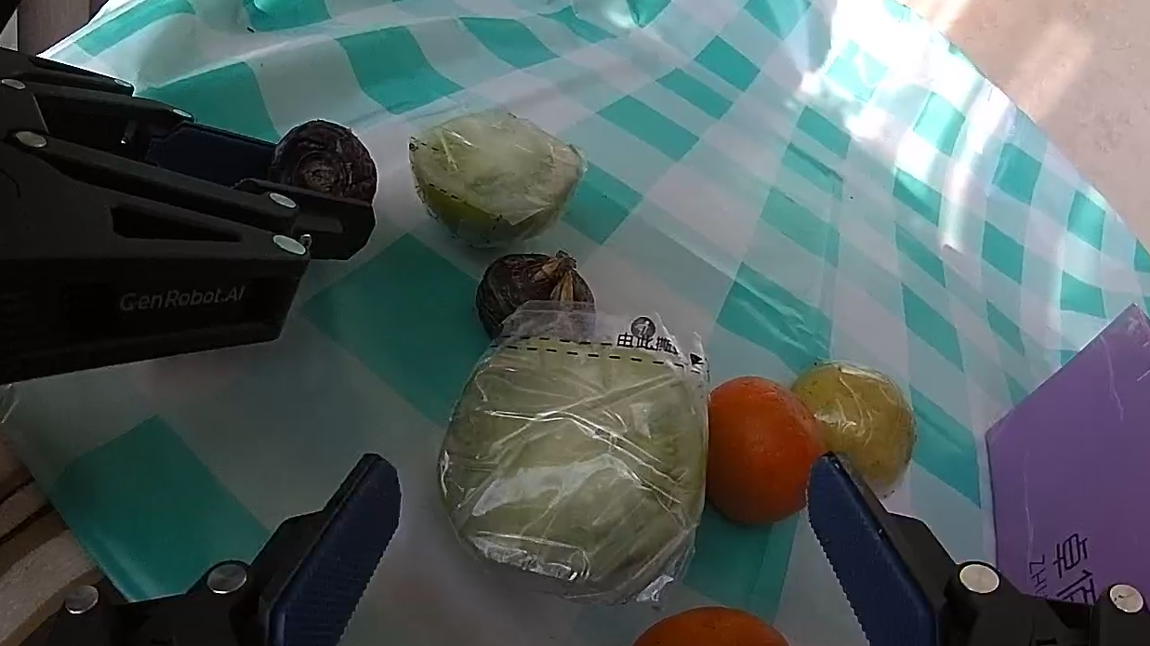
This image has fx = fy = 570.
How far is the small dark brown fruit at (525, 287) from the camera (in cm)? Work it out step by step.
Physical size: about 3.2 cm
Edges: (476, 302), (577, 272)
Size in the image = sqrt((577 - 476)^2 + (302 - 272)^2) = 105 px
Depth = focal length * physical size / size in the image = 570 * 3.2 / 105 = 17.4 cm
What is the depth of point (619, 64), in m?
0.402
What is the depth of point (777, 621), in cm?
14.9
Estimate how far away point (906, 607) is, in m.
0.066
